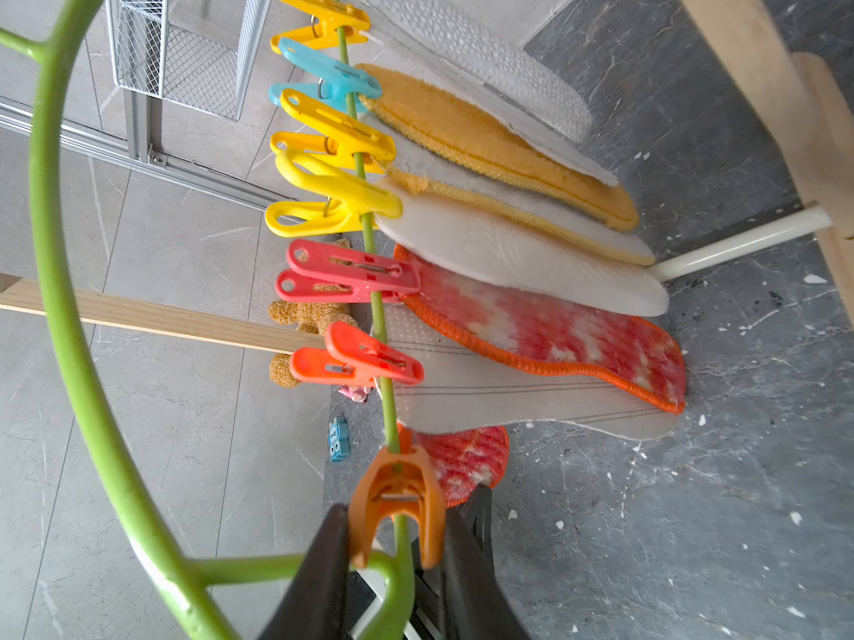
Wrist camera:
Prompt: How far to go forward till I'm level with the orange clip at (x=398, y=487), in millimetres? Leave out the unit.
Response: 8

